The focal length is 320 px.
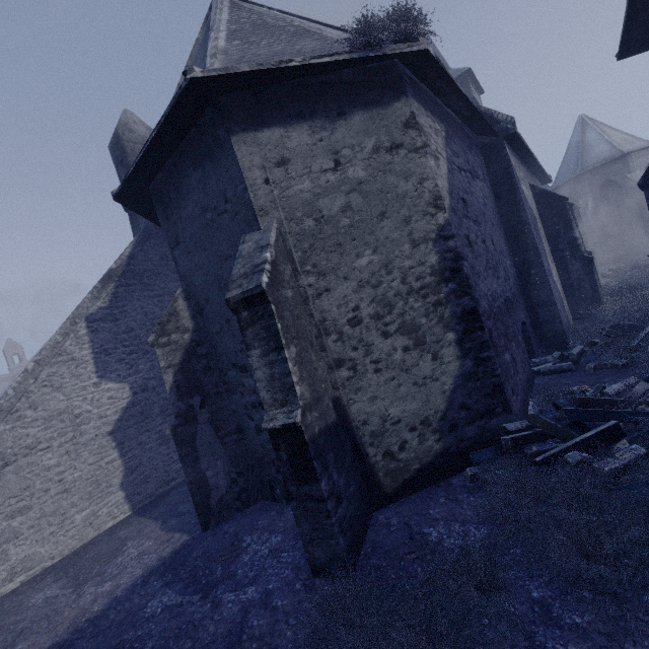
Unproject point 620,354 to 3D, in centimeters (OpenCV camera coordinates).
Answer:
(728, 74, 800)

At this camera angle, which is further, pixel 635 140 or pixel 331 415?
pixel 635 140

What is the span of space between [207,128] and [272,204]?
182 centimetres

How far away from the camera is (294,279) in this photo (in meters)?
5.38

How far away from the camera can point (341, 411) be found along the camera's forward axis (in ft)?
17.9

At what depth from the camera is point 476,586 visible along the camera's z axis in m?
3.40

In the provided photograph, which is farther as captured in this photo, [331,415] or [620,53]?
[620,53]

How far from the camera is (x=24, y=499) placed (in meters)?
7.37

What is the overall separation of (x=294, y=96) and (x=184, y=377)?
18.7 feet

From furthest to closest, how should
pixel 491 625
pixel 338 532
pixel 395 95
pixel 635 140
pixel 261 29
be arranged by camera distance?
pixel 635 140, pixel 261 29, pixel 395 95, pixel 338 532, pixel 491 625

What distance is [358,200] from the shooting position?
18.5 feet

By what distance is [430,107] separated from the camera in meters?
6.82

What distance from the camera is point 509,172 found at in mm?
10141

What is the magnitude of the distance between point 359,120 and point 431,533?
669cm

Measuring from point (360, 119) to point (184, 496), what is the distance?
9.89 metres

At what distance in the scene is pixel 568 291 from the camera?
13.2m

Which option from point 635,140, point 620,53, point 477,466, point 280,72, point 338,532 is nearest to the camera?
point 338,532

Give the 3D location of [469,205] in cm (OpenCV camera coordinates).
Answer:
(326, -269, 733)

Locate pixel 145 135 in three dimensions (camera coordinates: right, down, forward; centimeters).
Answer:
(-671, -709, 1216)

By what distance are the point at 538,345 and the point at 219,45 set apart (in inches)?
463

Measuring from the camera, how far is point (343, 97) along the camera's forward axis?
5.64m

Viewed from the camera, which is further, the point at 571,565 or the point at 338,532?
the point at 338,532

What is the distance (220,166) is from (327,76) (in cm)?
241
